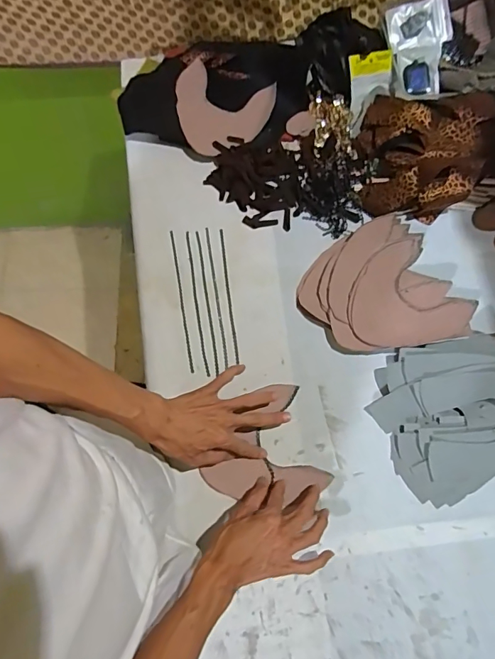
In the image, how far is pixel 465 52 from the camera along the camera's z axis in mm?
736

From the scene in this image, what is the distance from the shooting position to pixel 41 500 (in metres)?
0.300

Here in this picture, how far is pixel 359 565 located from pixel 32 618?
461 mm

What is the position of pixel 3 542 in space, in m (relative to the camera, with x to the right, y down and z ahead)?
(-0.141, 0.123, 0.249)

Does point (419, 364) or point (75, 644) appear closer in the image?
point (75, 644)

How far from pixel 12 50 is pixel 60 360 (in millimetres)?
821

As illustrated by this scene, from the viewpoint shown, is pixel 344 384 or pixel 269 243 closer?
pixel 344 384

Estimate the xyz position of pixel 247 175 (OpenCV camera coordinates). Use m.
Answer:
(0.001, -0.254, 0.723)

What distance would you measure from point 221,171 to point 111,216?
0.956 metres

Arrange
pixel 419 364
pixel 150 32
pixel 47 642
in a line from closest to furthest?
pixel 47 642 → pixel 419 364 → pixel 150 32

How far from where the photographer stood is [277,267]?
2.286 ft

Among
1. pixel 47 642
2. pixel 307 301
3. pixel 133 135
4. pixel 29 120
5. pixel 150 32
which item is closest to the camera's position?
pixel 47 642

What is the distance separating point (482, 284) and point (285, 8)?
2.073ft

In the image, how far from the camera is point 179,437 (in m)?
0.529

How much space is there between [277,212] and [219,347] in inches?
9.69

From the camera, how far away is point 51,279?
5.192ft

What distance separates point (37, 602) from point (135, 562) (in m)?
0.143

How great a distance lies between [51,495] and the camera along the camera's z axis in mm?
311

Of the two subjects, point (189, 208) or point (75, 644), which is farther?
point (189, 208)

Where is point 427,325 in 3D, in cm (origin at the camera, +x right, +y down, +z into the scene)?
(26.5, -0.5, 63.2)

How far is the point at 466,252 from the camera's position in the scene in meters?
0.693

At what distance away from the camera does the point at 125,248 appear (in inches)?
60.12

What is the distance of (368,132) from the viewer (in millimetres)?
709
